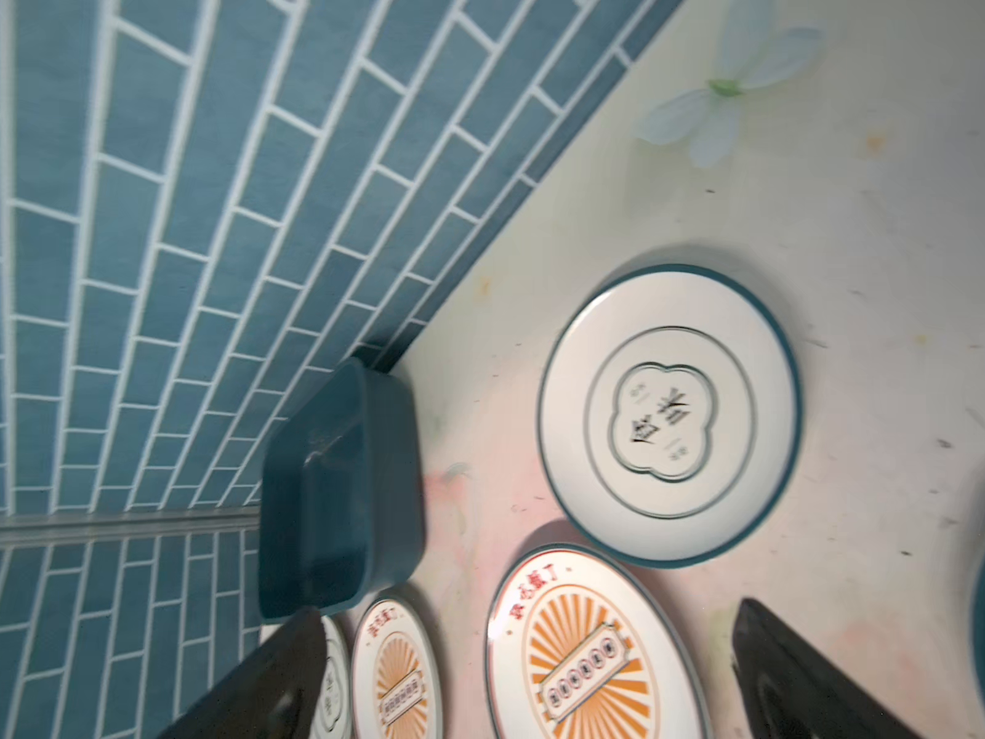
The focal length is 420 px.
would sliding the gripper to the right take it further from the top plate at pixel 670,386?
=> No
If the gripper heads right from where it is now, is it moving toward the lettered plate at pixel 588,670?
=> Yes
Would 4.9 centimetres of travel straight ahead put the fingertips short of the lettered plate at pixel 588,670?
=> Yes
